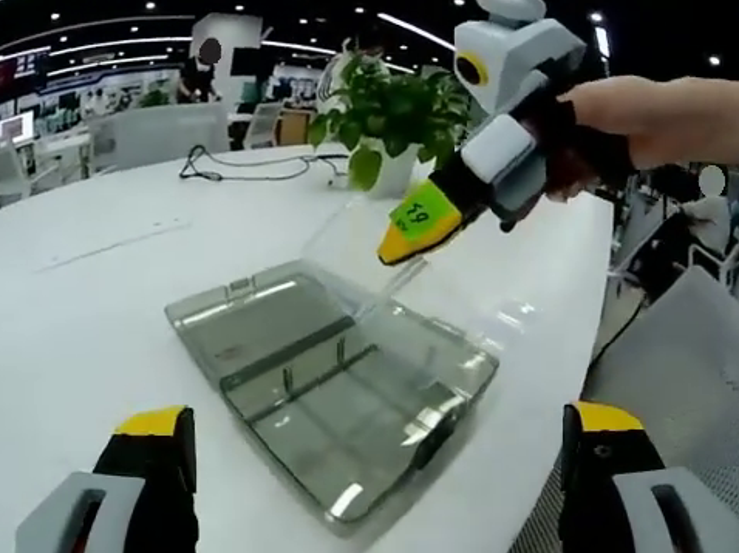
Work out how far pixel x=527, y=142 is from the camera's viewpoint. -> The camera is 12.7 centimeters from pixel x=527, y=142.
Depth estimate for pixel x=175, y=70, please. -> Roughly 406.1 centimeters.
Range to pixel x=241, y=533? -> Looks like 13.1 centimeters.
Is the gap between the camera and pixel x=158, y=102 smaller than 150 centimeters? (yes/no) -> No
